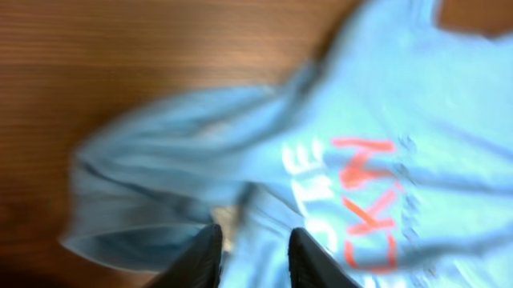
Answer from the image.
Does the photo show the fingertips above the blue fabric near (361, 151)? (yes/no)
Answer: No
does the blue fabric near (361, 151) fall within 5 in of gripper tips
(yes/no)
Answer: No
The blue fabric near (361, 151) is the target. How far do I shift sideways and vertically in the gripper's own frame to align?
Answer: Right: 3.6 in / down: 1.3 in
